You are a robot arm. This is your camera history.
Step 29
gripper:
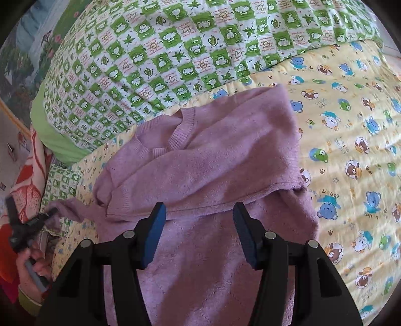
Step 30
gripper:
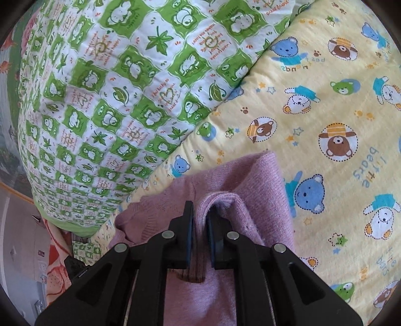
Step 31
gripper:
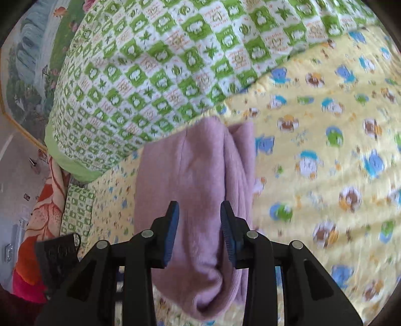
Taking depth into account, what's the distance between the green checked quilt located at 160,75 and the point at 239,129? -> 0.190m
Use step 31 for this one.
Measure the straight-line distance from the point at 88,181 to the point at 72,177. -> 0.157m
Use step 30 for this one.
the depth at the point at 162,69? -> 0.127m
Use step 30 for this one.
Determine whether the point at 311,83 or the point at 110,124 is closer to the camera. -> the point at 311,83
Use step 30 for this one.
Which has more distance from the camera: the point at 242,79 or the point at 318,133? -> the point at 242,79
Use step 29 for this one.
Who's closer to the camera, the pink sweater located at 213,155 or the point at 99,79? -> the pink sweater located at 213,155
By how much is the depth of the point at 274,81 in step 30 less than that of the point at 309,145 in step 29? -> 0.063m
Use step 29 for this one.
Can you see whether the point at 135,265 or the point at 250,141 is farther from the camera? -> the point at 250,141
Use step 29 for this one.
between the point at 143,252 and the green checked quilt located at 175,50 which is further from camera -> the green checked quilt located at 175,50
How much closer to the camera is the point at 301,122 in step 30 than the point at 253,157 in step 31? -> 0.090m
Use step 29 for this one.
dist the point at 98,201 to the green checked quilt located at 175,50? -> 0.418m
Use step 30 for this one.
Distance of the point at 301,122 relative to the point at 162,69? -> 0.134m
